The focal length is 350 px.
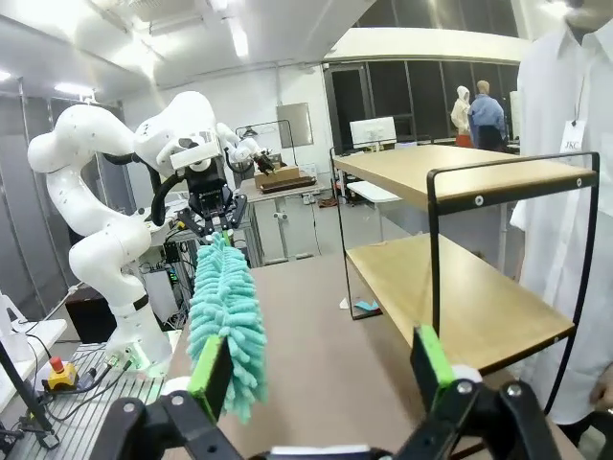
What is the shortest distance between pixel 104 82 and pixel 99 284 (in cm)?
442.4

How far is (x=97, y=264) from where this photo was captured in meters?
0.720

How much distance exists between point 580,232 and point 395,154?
1.181 ft

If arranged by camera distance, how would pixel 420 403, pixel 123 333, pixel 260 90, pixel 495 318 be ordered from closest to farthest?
pixel 495 318, pixel 420 403, pixel 123 333, pixel 260 90

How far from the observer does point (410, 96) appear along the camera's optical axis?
5.865m

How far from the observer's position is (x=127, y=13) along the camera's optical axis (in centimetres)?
230.7

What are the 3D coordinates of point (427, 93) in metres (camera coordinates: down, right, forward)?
(-2.757, 2.279, 5.876)

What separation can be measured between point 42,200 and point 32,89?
144.4 centimetres

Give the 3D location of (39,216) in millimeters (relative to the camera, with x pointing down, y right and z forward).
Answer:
(-287, -3368, 3411)

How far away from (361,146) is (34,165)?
173.57 inches

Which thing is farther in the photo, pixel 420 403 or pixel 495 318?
pixel 420 403

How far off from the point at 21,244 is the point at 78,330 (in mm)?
1885

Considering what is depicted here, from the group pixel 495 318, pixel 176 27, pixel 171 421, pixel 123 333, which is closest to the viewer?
pixel 171 421

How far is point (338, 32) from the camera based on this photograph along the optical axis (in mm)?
3778

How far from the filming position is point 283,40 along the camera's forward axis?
3.957m

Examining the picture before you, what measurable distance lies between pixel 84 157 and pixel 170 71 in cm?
431.6

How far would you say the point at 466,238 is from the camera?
3259 millimetres

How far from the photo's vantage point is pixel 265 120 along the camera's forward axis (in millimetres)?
5507

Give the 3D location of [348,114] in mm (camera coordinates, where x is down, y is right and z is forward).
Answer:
(-2236, 732, 5905)

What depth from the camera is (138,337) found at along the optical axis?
827 mm

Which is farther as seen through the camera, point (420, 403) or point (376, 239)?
point (376, 239)

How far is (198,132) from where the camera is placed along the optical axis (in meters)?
0.585

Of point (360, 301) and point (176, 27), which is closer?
point (360, 301)
